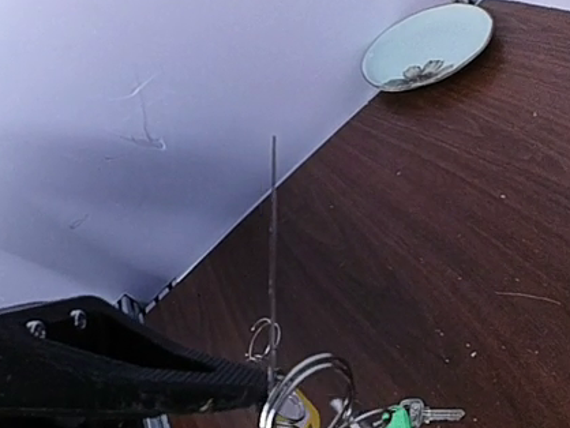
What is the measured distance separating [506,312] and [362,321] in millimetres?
132

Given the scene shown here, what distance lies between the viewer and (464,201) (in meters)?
0.419

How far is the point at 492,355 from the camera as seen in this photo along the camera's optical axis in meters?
0.311

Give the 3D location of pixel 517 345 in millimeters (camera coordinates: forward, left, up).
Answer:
(303, -172, -93)

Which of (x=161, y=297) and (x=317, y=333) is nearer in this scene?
(x=317, y=333)

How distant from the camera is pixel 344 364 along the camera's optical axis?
368mm

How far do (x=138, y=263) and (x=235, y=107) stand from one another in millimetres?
277

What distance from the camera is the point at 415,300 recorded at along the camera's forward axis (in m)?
0.384

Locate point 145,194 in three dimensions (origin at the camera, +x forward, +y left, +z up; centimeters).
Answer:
(63.6, 19.7, 3.0)

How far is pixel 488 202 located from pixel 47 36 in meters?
0.531

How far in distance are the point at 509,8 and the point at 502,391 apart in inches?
20.68

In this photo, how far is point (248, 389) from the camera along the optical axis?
10.4cm

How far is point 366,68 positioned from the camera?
0.627 meters

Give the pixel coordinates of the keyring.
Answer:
(348, 406)

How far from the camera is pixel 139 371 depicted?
10.1 cm

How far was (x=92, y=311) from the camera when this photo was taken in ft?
0.432

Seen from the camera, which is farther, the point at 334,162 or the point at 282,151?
the point at 282,151

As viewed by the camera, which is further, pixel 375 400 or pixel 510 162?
pixel 510 162
